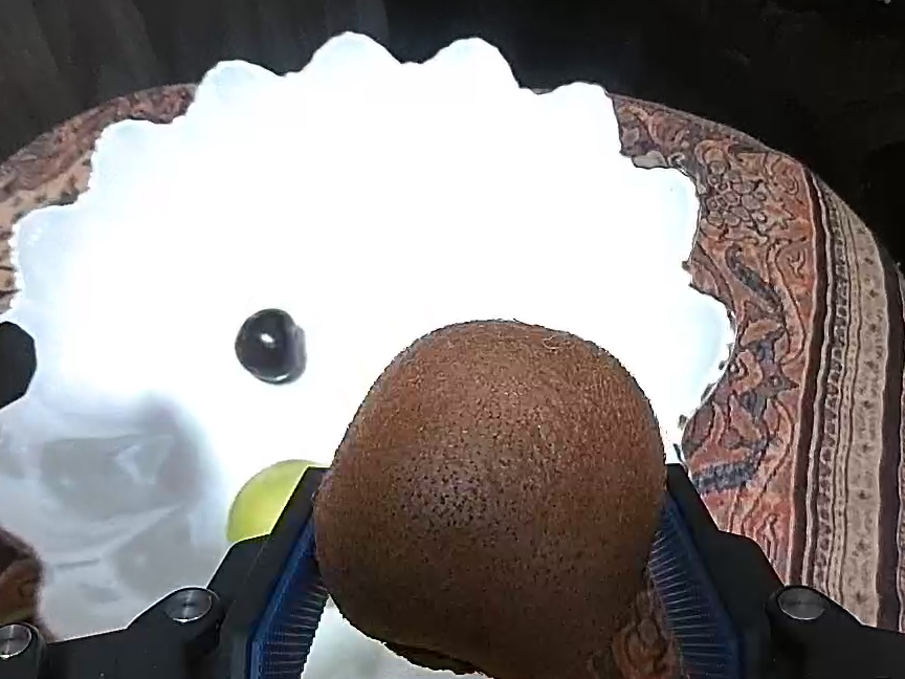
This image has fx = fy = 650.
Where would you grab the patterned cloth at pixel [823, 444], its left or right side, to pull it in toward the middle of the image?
Left.
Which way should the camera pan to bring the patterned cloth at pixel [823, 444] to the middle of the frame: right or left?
Right.
